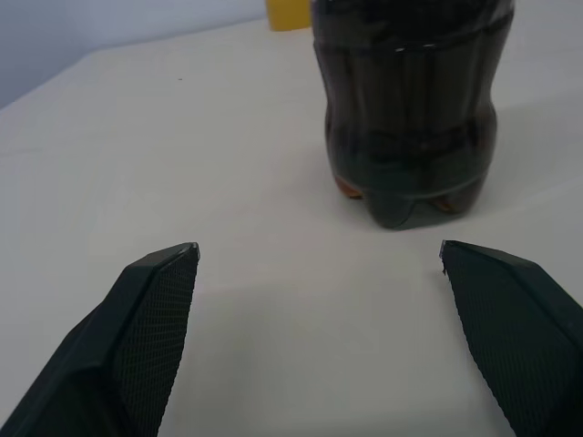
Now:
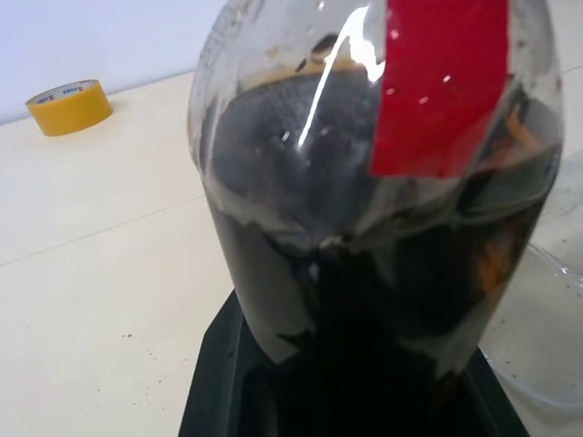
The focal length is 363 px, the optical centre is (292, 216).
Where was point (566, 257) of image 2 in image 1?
out of view
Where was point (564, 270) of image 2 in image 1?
out of view
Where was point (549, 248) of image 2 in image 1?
out of view
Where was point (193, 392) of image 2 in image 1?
on the gripper
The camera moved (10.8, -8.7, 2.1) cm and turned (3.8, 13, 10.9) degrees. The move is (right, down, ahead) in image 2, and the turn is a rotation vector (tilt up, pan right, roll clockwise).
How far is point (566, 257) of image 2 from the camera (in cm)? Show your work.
Same point in image 1: out of view, so can't triangulate
Estimated depth ≈ 17.3 cm
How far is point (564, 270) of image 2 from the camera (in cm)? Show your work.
Same point in image 1: out of view, so can't triangulate
Estimated depth ≈ 16.8 cm
